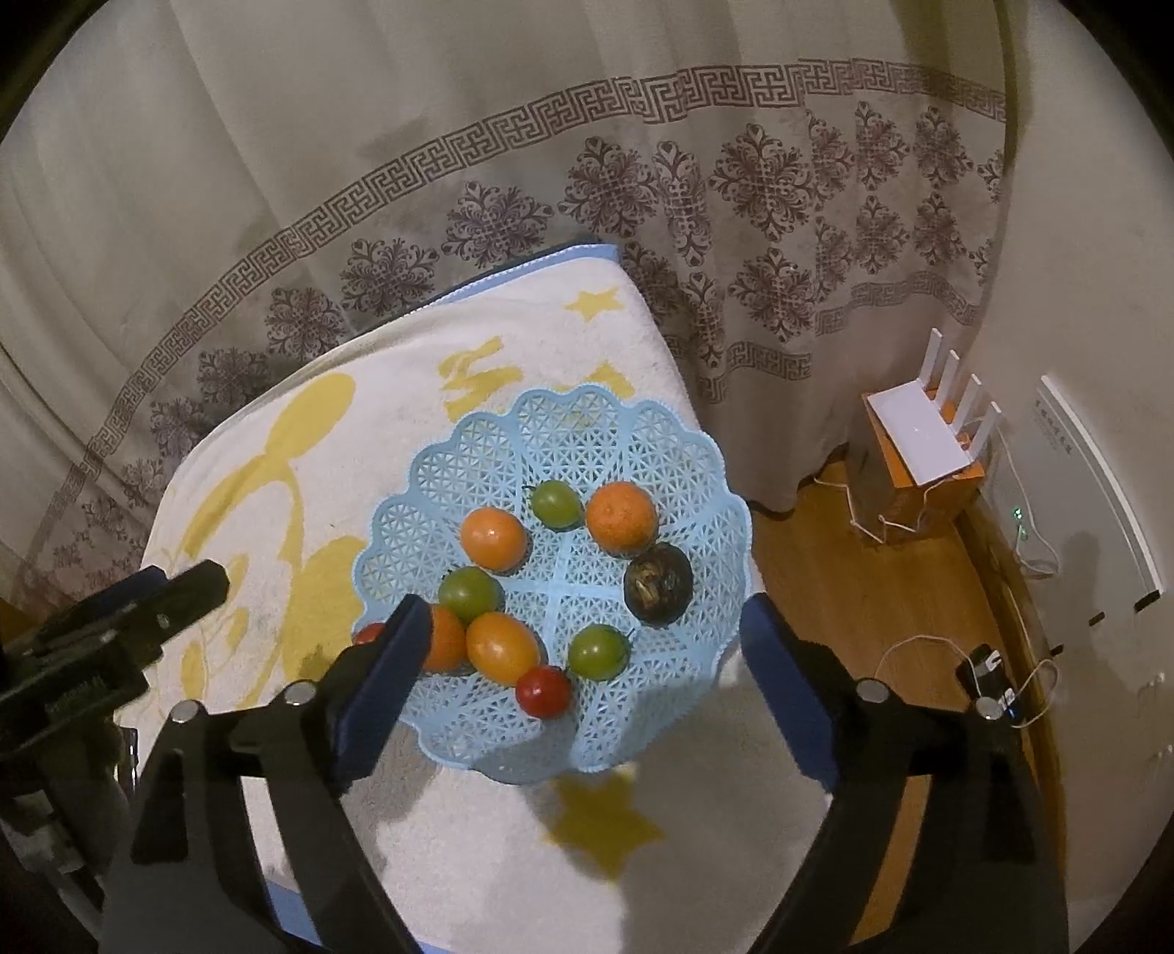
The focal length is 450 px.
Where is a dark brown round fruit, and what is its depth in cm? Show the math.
Pixel: (658, 581)
Opposite edges: (658, 543), (658, 624)
Span in pixels = 624 - 543 = 81 px
True span ≈ 4.0 cm
Distance from the camera = focal length × true span / span in pixels = 450 × 4.0 / 81 = 22.2 cm
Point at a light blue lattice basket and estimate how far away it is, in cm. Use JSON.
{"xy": [580, 439], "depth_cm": 27.6}
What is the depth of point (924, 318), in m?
0.64
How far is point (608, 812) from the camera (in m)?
0.18
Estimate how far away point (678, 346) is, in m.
0.64
